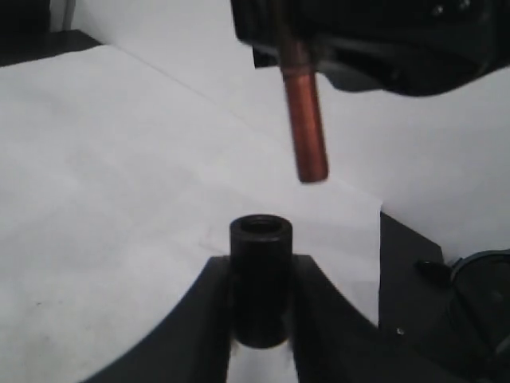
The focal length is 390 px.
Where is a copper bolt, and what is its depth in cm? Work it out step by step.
Pixel: (305, 120)
Endpoints: (285, 92), (317, 87)
Span in the image = sqrt((317 - 285)**2 + (92 - 87)**2) = 32 px
Real span ~ 1.1 cm
Distance = focal length * real span / span in the image = 390 * 1.1 / 32 = 13.4 cm
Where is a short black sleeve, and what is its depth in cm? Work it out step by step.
Pixel: (260, 262)
Endpoints: (260, 215), (260, 348)
Span in the image = 348 - 215 = 133 px
Real span ~ 3.6 cm
Distance = focal length * real span / span in the image = 390 * 3.6 / 133 = 10.6 cm
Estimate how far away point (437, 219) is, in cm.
62.9
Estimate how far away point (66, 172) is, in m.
0.415
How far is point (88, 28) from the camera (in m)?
0.688
